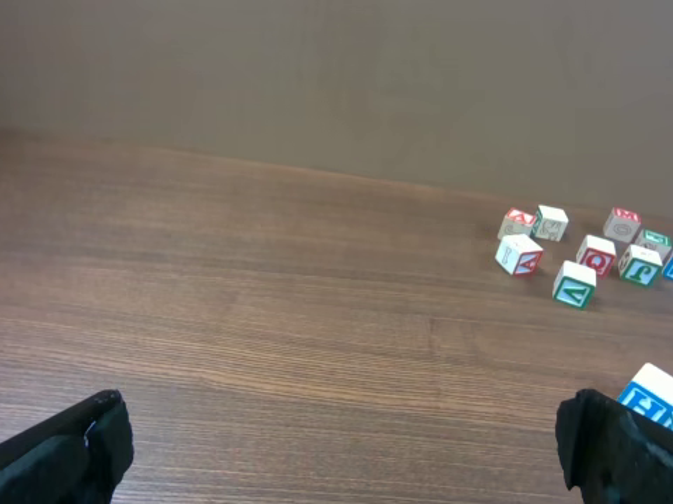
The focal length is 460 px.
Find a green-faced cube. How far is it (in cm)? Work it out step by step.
Location: (641, 261)
Edges: (635, 281), (646, 248)
Size in pixels = sqrt((646 - 635)^2 + (281 - 248)^2) = 35 px
Real size: about 3.7 cm
Distance from the camera = focal length * real size / size in pixels = 460 * 3.7 / 35 = 48.6 cm
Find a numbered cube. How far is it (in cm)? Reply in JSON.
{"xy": [654, 394], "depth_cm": 30.5}
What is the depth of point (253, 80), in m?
0.549
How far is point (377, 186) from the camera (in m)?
0.586
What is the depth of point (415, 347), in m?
0.352
